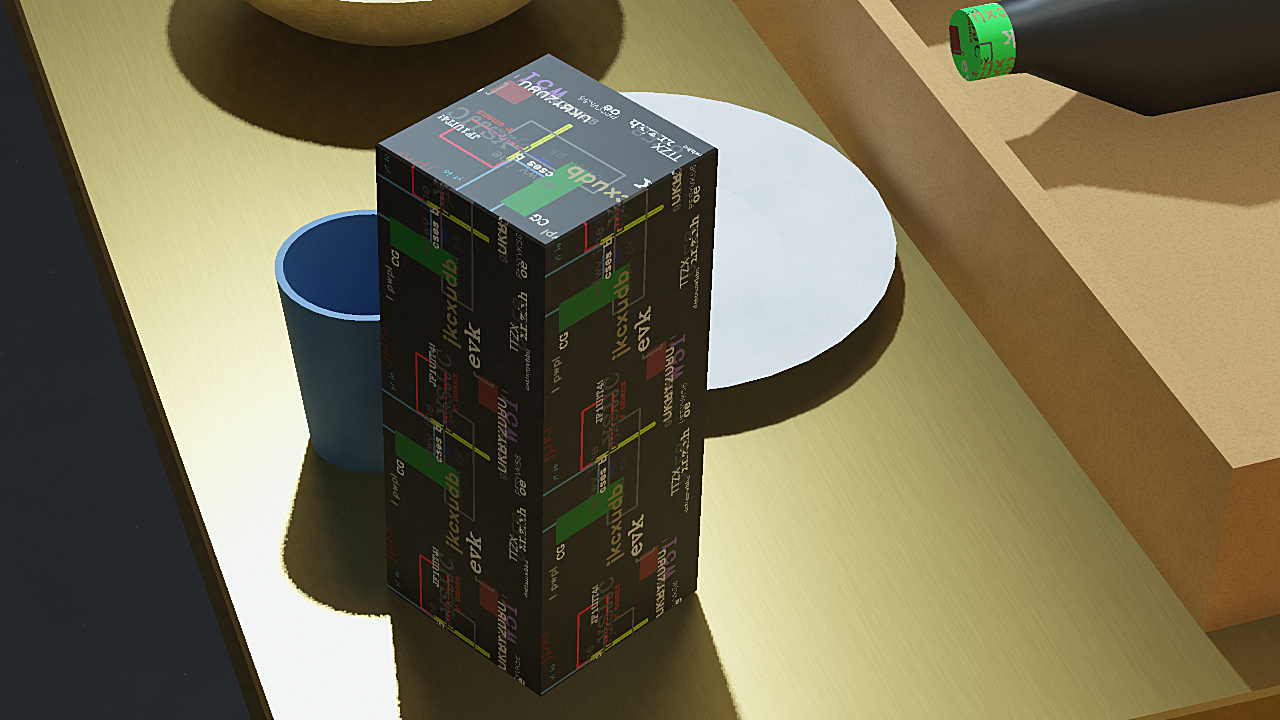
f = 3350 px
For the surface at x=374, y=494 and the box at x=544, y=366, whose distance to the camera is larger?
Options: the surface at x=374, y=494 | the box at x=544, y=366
the surface at x=374, y=494
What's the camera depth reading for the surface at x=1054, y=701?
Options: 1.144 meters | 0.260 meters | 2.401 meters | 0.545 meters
1.144 meters
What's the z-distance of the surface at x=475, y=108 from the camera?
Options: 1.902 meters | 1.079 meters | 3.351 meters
1.079 meters
